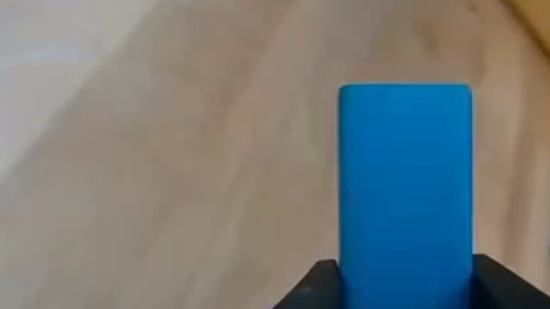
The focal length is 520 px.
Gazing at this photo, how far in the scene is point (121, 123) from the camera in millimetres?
189

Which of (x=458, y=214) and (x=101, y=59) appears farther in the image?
(x=101, y=59)

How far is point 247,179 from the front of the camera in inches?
8.32

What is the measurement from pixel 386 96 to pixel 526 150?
1.042 feet

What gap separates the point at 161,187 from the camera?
0.620ft

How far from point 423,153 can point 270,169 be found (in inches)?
5.24

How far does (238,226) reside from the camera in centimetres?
20.1

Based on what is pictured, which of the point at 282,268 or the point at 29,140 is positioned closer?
the point at 29,140

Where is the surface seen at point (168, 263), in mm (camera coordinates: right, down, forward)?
(-36, 38, 180)

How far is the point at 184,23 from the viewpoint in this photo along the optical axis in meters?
0.220

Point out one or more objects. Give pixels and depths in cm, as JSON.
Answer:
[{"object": "blue block", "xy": [405, 260], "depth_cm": 8.8}]

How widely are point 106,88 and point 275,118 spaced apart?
2.81 inches

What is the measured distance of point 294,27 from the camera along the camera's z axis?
25.8 cm

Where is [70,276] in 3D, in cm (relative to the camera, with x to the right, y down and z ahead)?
(-6.1, 3.7, 16.2)

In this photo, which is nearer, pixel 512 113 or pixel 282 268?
pixel 282 268

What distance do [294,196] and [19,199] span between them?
0.337 ft

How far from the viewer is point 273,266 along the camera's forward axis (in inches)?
8.00

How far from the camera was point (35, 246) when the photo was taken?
15.9 centimetres
